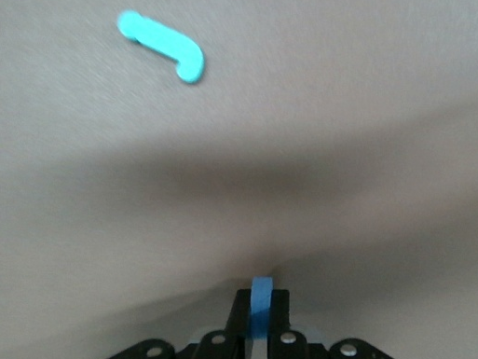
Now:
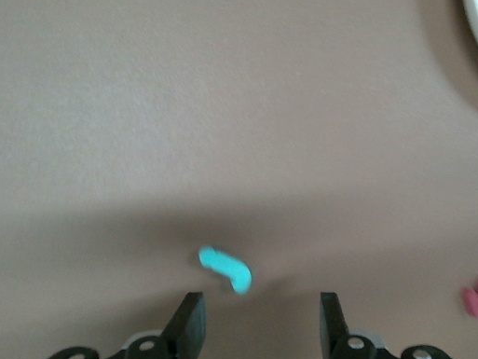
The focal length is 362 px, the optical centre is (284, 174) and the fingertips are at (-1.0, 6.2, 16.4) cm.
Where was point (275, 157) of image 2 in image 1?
out of view
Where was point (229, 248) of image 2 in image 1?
[168, 19]
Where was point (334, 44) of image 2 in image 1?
out of view
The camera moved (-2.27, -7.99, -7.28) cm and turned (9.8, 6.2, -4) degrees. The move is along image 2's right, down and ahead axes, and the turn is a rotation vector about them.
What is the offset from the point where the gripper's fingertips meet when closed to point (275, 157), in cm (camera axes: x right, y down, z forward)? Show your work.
Match in image 1: out of view, so can't triangulate
Depth ~ 22.2 cm
Right of the camera = (x - centre x) * depth / focal length = (275 - 284) * 22.2 / 362 = -0.6 cm
Down from the camera = (y - centre y) * depth / focal length = (157 - 174) * 22.2 / 362 = -1.0 cm
From the fingertips = (right, down, depth) - fingertips = (-0.6, -1.0, 22.2) - (-1.0, 6.2, 16.4) = (0.4, -7.2, 5.8) cm
Is that point where the fingertips would close? no
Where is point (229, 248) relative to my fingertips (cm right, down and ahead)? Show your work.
Match in image 1: (168, 19)
Lens distortion: small
With the camera's turn undone = (168, 19) rotated by (-9.8, -6.2, 4) degrees = (140, 75)
Disparity in y = 75 - 248 = -173 px
Pixels from centre = 75 - 174 = -99 px
Depth = (focal length * move down - pixels from centre * move ahead) / disparity = (362 * (-7.99) - (-99) * (-7.28)) / (-173) = (-2892.38 - 720.72) / (-173) = -3613.1 / (-173) = 20.9 cm
Right of the camera = (x - centre x) * depth / focal length = (229 - 284) * 20.9 / 362 = -3.2 cm
Down from the camera = (y - centre y) * depth / focal length = (248 - 174) * 20.9 / 362 = 4.3 cm
From the fingertips = (right, down, depth) - fingertips = (-3.2, 4.3, 20.9) - (-1.0, 6.2, 16.4) = (-2.2, -1.9, 4.5) cm
Is that point where the fingertips would close? no
